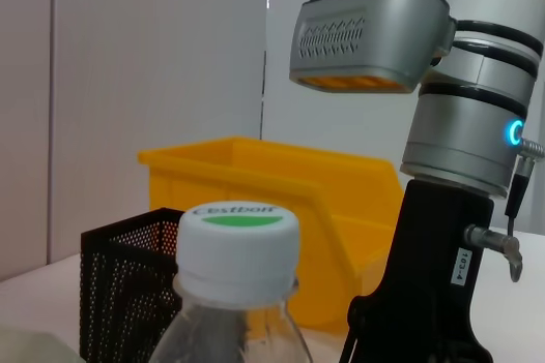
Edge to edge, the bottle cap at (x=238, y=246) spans 31 millimetres.
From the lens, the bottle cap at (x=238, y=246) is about 152 millimetres away.
